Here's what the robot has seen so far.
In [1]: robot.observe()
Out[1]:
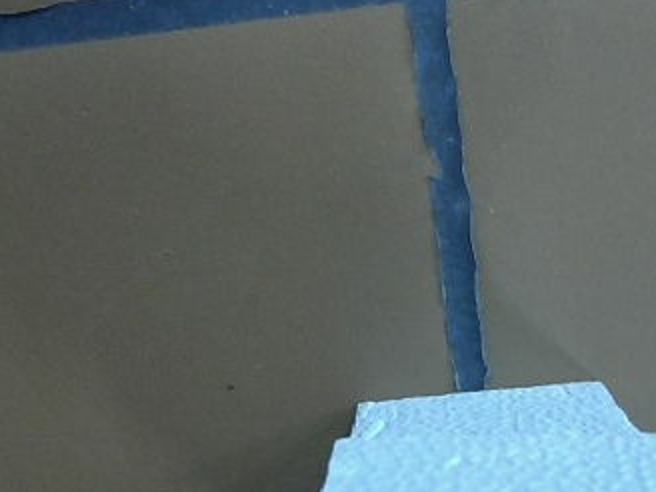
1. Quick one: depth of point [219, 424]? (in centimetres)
approximately 23 cm
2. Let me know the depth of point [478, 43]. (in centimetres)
approximately 22 cm
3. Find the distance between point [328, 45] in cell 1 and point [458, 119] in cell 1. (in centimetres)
approximately 4 cm
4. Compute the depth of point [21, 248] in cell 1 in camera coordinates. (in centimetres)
approximately 23 cm
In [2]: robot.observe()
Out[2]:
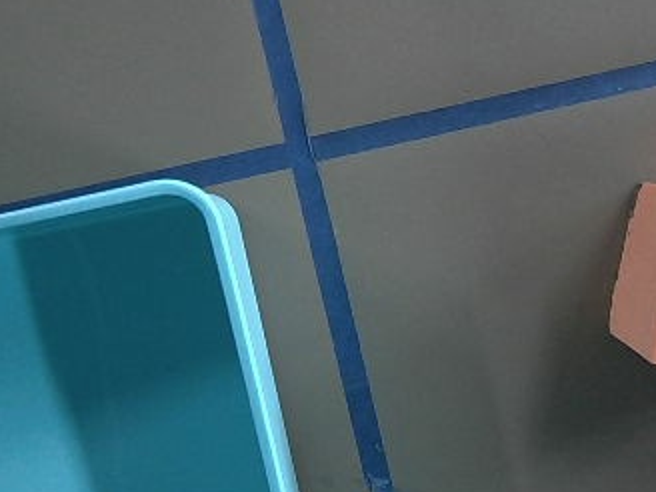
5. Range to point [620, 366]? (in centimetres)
approximately 36 cm
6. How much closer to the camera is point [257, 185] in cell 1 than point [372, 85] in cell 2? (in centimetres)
12 cm
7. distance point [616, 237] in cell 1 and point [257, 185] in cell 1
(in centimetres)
approximately 9 cm
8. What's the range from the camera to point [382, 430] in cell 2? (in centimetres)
approximately 37 cm
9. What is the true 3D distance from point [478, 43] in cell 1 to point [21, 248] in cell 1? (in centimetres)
approximately 12 cm
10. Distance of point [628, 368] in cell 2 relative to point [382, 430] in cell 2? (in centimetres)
approximately 10 cm
